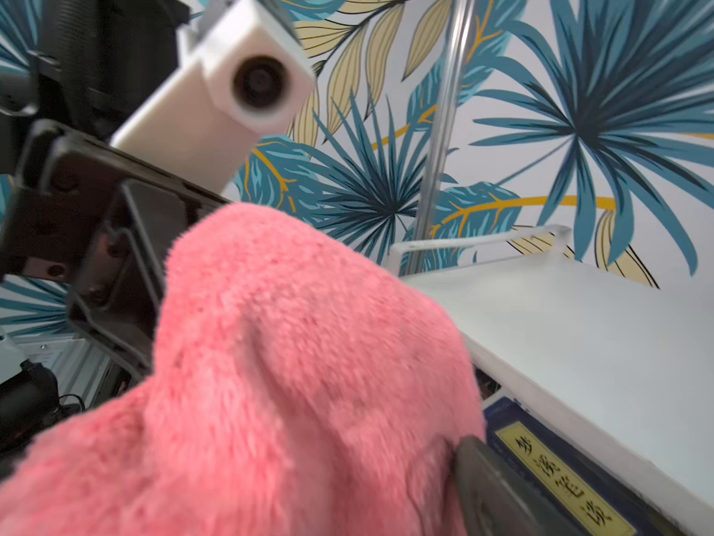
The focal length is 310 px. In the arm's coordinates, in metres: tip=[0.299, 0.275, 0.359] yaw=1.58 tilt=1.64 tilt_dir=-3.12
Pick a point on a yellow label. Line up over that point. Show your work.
Yellow label: at (561, 486)
Spot straight below the gripper: (326, 451)
Offset right in the picture ≈ 0.198 m
Offset up in the picture ≈ 0.097 m, after correcting for the viewing angle (in raw pixels, the point is below the landing spot)
Picture right, in the arm's axes = (cos(yaw), sin(yaw)) = (cos(1.58), sin(1.58)) = (-0.009, 1.000)
Picture up, in the arm's axes = (-sin(yaw), cos(yaw)) = (-1.000, -0.009)
Move = offset right × picture right + offset up × picture up = 0.198 × (-0.009, 1.000) + 0.097 × (-1.000, -0.009) = (-0.099, 0.197) m
New position = tip + move = (0.299, 0.275) + (-0.099, 0.197) = (0.200, 0.472) m
Distance to move = √((-0.099)² + 0.197²) = 0.220 m
Lined up before the move (within 0.02 m)? 0.220 ≥ 0.02, so no
